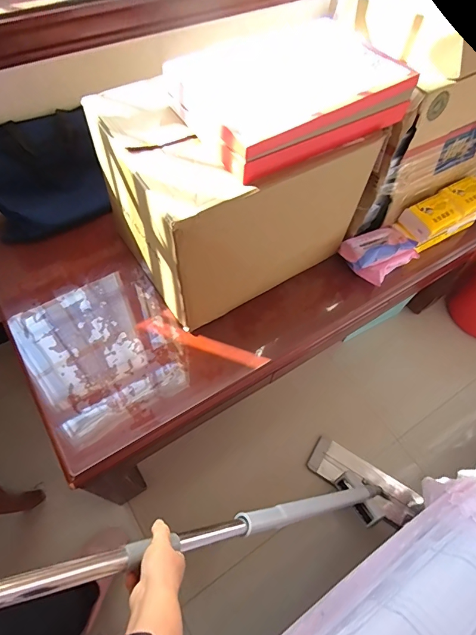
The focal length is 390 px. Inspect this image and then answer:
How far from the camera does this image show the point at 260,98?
28.04 inches

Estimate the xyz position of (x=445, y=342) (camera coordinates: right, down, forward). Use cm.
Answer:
(76.0, 9.3, 142.8)

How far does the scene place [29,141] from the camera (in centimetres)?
84.8

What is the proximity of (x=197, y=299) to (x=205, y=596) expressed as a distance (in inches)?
32.85

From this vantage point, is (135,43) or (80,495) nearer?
(135,43)

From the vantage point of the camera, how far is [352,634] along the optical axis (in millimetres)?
663

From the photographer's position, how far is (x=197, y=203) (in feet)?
1.973

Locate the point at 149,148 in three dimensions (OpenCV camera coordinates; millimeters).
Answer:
(-149, -283, 653)

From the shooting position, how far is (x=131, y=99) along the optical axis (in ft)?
2.366

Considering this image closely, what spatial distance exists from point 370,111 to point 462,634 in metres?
0.866

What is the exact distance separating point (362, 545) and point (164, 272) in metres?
0.873

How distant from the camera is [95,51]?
0.836 m

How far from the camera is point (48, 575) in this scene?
394mm

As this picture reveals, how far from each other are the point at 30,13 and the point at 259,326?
0.755 meters

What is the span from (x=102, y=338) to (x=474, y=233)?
3.411ft

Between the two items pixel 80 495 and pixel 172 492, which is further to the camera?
pixel 172 492

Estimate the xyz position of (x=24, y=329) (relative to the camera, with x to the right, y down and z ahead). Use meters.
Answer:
(-0.467, 0.025, 0.852)

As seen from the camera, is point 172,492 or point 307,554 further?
point 172,492

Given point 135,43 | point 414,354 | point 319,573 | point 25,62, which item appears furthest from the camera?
point 414,354

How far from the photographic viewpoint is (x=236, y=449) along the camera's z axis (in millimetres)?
1613

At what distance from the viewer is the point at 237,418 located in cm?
165.3

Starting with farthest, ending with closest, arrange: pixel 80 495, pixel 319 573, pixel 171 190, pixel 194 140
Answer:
1. pixel 80 495
2. pixel 319 573
3. pixel 194 140
4. pixel 171 190

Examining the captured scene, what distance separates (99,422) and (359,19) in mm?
1019
